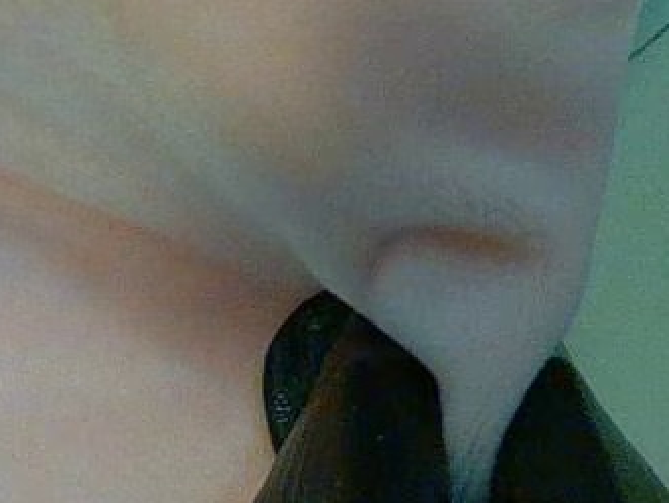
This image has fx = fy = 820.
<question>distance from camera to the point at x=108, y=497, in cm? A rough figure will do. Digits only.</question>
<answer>10</answer>
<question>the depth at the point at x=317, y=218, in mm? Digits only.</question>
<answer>73</answer>
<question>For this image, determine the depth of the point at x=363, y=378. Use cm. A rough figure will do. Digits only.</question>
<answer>7</answer>
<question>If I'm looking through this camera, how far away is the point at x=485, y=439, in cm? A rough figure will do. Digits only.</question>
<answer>7</answer>
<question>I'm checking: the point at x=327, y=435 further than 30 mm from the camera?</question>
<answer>Yes.</answer>
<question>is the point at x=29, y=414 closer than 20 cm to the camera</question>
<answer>Yes.</answer>
